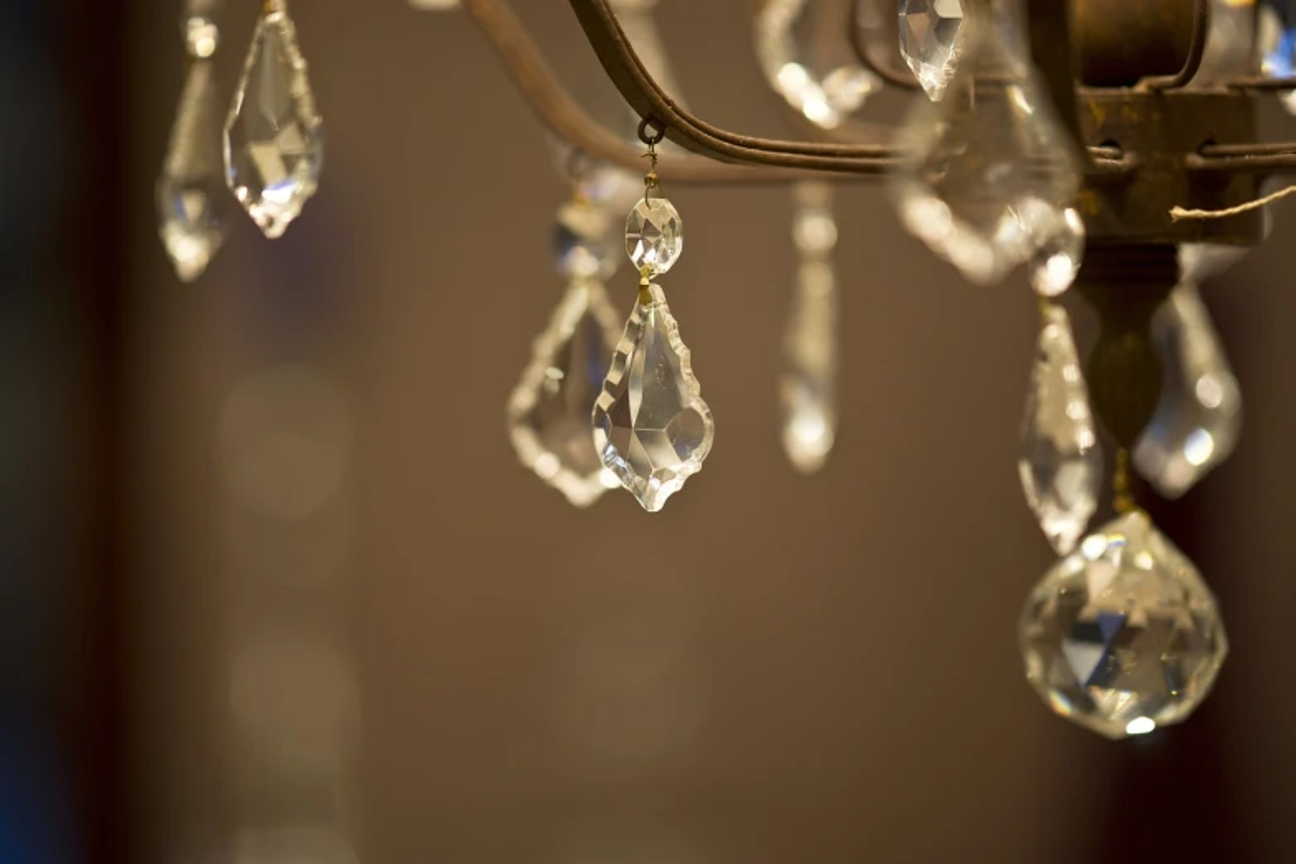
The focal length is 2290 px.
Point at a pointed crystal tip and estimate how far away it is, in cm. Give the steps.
Position in the image: (273, 129)
Edges: (272, 237), (275, 12)
Apparent size = √((275 − 272)² + (237 − 12)²) = 225 px
True size ≈ 4.7 cm
Distance from the camera = focal length × true size / apparent size = 2290 × 4.7 / 225 = 47.8 cm
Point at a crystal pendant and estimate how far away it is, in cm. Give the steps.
Position in the image: (1060, 439)
Edges: (1050, 303), (1063, 552)
Apparent size = √((1063 − 1050)² + (552 − 303)²) = 249 px
True size ≈ 5.5 cm
Distance from the camera = focal length × true size / apparent size = 2290 × 5.5 / 249 = 50.6 cm
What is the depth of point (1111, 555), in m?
0.477
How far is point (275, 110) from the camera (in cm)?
47.5
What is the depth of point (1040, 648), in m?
0.475
